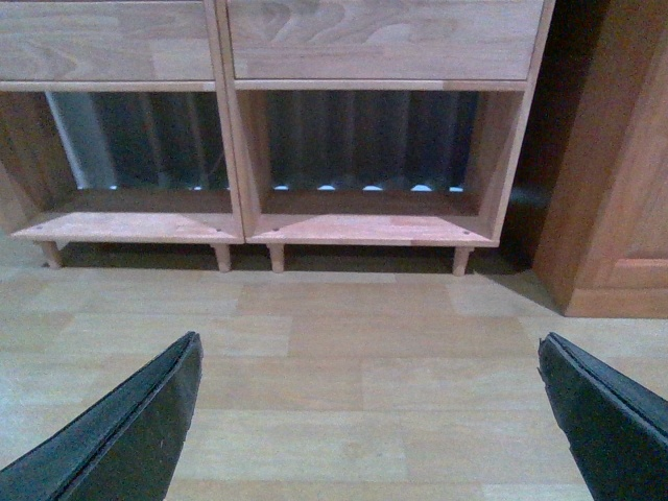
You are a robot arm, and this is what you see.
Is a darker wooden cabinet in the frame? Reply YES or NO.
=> YES
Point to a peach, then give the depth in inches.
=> can't see any peach
